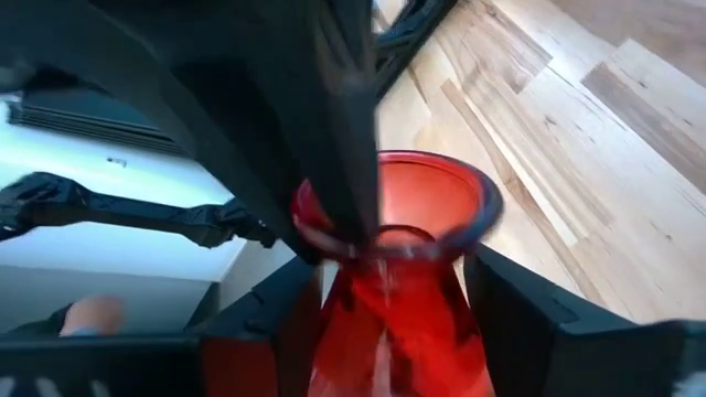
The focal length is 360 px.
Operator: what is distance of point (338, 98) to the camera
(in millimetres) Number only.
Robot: 67
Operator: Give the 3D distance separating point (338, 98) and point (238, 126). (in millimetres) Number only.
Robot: 23
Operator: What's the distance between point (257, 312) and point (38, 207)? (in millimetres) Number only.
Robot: 608
